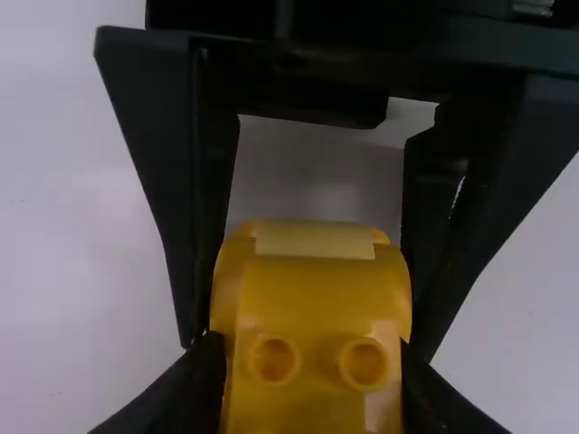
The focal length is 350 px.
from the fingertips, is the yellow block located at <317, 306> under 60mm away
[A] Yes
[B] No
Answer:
A
